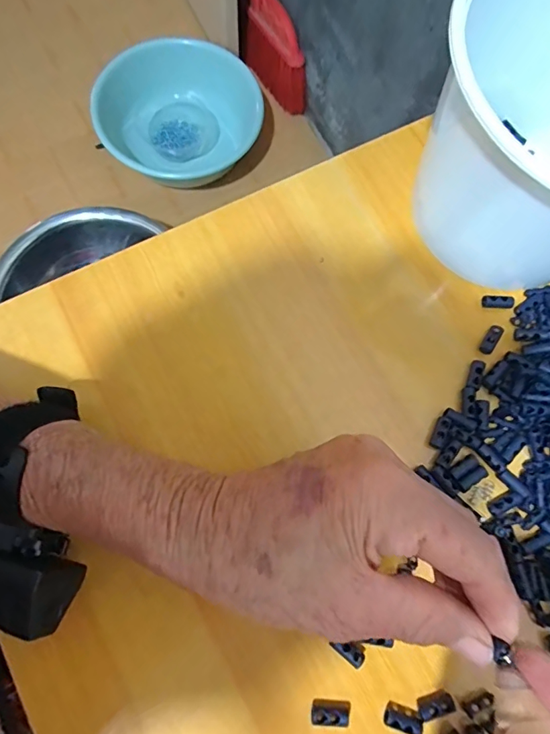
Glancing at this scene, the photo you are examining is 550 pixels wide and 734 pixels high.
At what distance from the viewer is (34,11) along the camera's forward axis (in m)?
0.929

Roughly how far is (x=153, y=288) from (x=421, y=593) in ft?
0.710

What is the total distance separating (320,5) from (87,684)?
0.917 metres

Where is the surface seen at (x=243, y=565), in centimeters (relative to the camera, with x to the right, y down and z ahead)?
(-1.1, 6.9, 15.1)

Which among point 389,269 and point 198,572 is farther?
point 389,269

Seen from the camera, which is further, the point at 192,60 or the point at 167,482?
the point at 192,60

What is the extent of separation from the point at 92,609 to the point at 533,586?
0.234 metres

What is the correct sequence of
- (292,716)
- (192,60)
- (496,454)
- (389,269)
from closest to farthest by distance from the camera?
(292,716), (496,454), (389,269), (192,60)

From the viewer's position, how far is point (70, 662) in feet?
0.704

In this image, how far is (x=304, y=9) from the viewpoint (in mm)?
755

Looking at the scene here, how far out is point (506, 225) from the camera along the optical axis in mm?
237

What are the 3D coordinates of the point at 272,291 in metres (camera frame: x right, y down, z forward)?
(-0.001, -0.048, 0.277)

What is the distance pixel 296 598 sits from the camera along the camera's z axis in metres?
0.150

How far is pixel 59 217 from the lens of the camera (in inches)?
27.84

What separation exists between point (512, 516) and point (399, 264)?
167 millimetres

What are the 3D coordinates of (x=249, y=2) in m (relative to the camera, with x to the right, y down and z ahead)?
(-0.048, -0.689, 0.830)

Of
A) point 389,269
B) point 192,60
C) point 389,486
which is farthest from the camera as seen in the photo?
point 192,60

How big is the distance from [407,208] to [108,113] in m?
0.751

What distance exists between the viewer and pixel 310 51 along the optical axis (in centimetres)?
80.1

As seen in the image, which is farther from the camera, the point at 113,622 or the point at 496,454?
the point at 496,454

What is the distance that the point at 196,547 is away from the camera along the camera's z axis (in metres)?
0.158

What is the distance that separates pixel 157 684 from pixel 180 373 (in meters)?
0.161

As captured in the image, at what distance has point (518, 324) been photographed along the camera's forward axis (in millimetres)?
282
